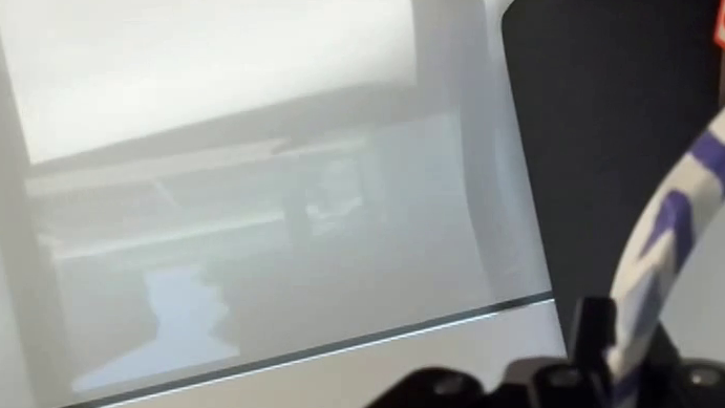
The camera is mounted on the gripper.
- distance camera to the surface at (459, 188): 5.0 feet
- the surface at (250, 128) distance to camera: 4.4 feet
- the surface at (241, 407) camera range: 4.7 feet
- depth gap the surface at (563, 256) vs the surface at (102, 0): 1.0 feet
